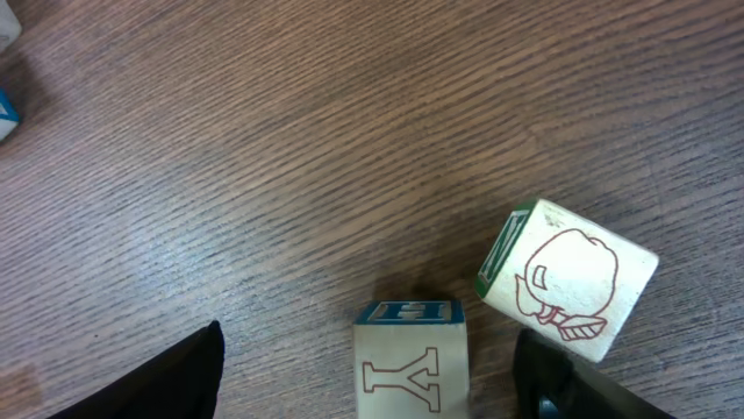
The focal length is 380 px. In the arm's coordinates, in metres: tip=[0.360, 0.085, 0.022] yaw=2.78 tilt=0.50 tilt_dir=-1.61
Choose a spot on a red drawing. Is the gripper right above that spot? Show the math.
Red drawing: at (566, 279)
Where the gripper would land: (369, 343)
Gap right in the picture: about 0.048 m
Gap up in the picture: about 0.018 m
Picture right, in the arm's axes = (cos(yaw), sin(yaw)) = (cos(2.78), sin(2.78)) = (-0.935, 0.354)
Picture up, in the arm's axes = (-sin(yaw), cos(yaw)) = (-0.354, -0.935)
Move = gap right * picture right + gap up * picture up = 0.048 * (-0.935, 0.354) + 0.018 * (-0.354, -0.935) = (-0.051, 0.000) m
Goal = tip + move = (0.360, 0.085) + (-0.051, 0.000) = (0.309, 0.085) m
Length of the move = sqrt((-0.051)^2 + 0.000^2) = 0.051 m
Lined up (within 0.02 m)? 0.051 >= 0.02, so no
